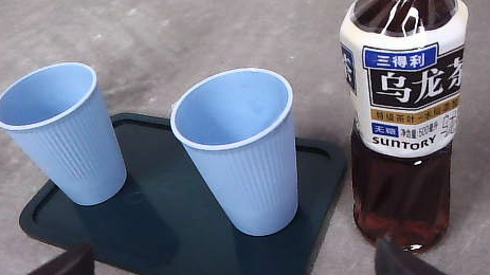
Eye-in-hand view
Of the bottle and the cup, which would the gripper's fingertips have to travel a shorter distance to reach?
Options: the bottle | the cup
the bottle

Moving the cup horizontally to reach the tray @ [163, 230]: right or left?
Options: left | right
right

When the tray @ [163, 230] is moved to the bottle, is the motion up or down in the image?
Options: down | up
up

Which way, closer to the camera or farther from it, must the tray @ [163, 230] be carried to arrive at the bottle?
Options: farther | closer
closer

